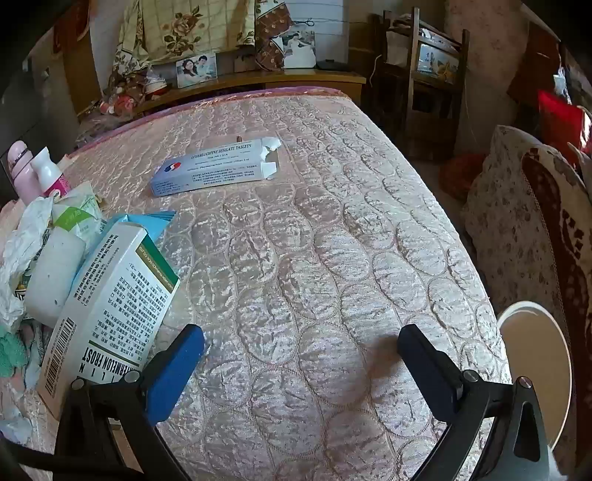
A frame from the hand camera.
i need the depth for the point at [245, 316]
A rough figure will do.

Roughly 0.12 metres

Compare the point at [197, 188] with the point at [443, 275]: which one is closer to the camera?

The point at [443, 275]

Determine the additional camera distance of the point at [466, 155] over the point at [184, 242]. A rough figure will do.

Roughly 0.68 metres

I want to know how far the point at [281, 316] is from the point at [443, 275]. A rough figure will do.

Roughly 0.11 metres

Estimate the camera's range to the point at [281, 316]. A rough figure will do.

Roughly 0.12 metres

Range to the point at [410, 319]? A rough figure will do.

Roughly 0.11 metres

How far would I have to move to get from the point at [466, 155] to the point at [410, 319] in a straight line? A rough figure will do.

Roughly 1.22 metres

